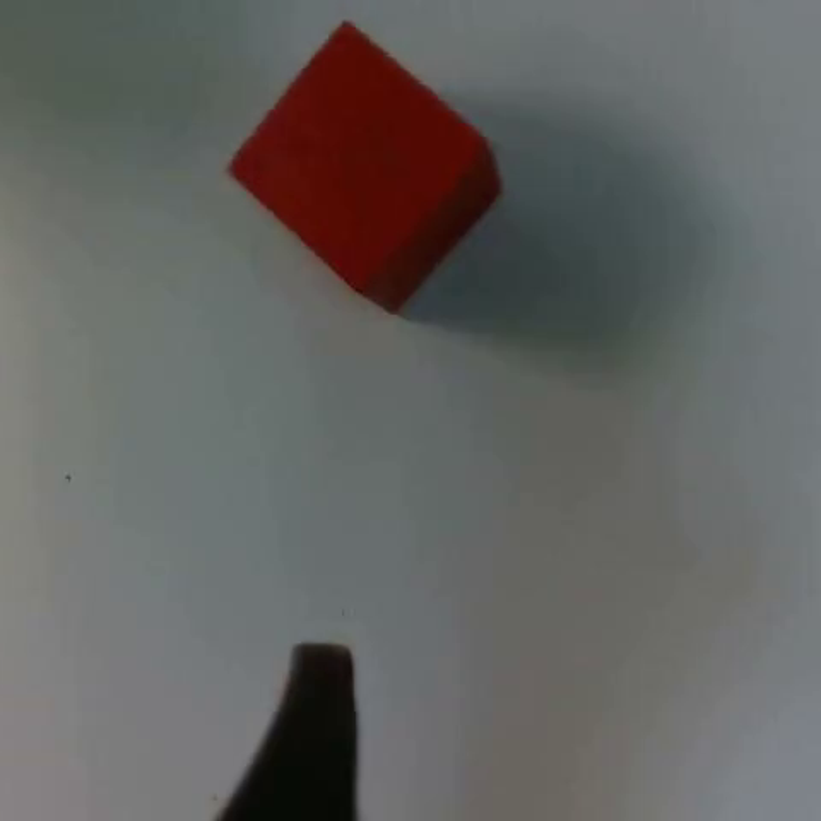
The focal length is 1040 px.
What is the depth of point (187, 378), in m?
0.328
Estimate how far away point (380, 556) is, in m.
0.309
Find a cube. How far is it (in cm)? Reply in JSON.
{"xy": [360, 161], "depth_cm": 26.1}
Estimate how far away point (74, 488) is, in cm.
33.8
